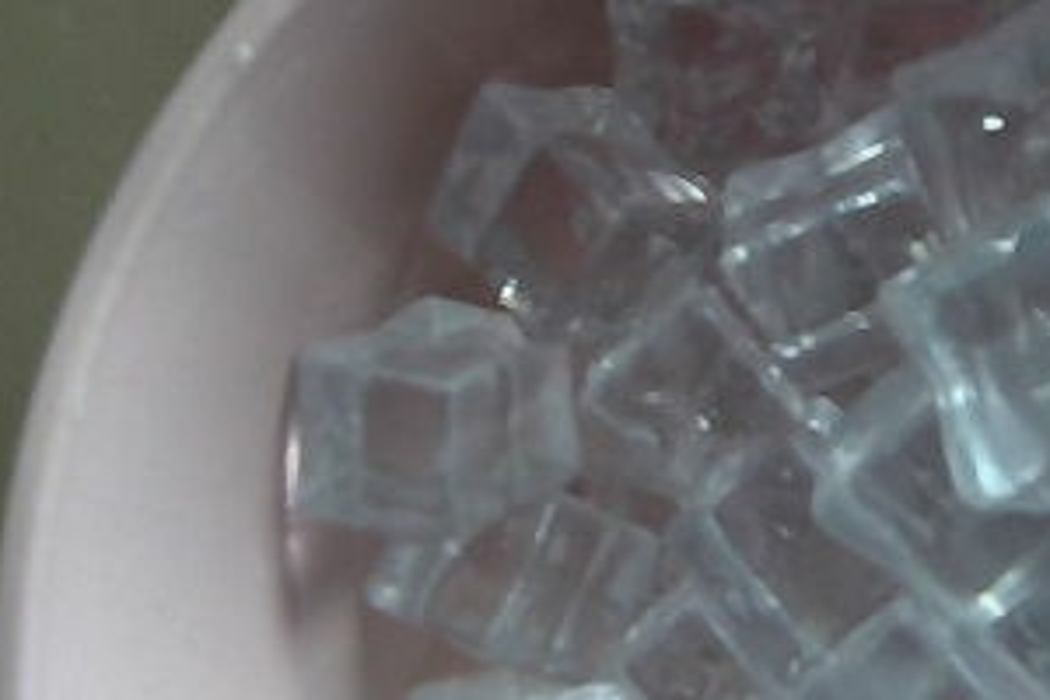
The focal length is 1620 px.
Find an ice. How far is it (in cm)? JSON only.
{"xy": [435, 414], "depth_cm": 17.5}
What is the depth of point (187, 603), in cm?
16.0
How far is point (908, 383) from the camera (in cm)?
17.4
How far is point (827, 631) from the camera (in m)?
0.178
